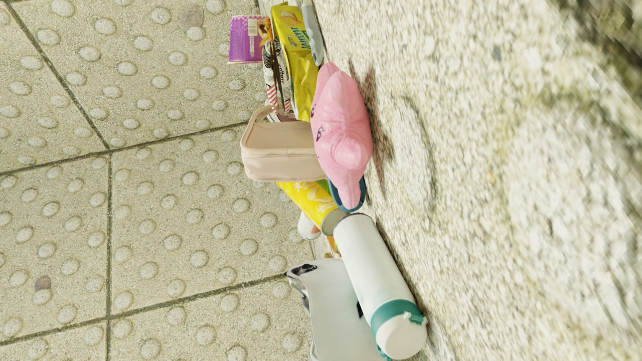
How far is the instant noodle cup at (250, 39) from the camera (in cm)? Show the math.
Edge pixels: (249, 15), (249, 63)
Real span ≈ 10.4 cm
Span in the image = 63 - 15 = 48 px
Focal length ≈ 460 px
Distance = focal length × real span / span in the image = 460 × 10.4 / 48 = 99.7 cm
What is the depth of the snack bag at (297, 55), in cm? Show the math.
Edge pixels: (280, 3), (309, 121)
Real span ≈ 25.2 cm
Span in the image = √((309 - 280)² + (121 - 3)²) = 122 px
Distance = focal length × real span / span in the image = 460 × 25.2 / 122 = 95.0 cm
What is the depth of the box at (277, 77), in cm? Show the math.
Edge pixels: (270, 40), (282, 115)
Real span ≈ 14.6 cm
Span in the image = √((282 - 270)² + (115 - 40)²) = 76 px
Distance = focal length × real span / span in the image = 460 × 14.6 / 76 = 88.4 cm
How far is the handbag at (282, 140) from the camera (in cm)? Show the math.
Edge pixels: (240, 143), (313, 143)
Real span ≈ 16.1 cm
Span in the image = 313 - 240 = 73 px
Distance = focal length × real span / span in the image = 460 × 16.1 / 73 = 101.5 cm
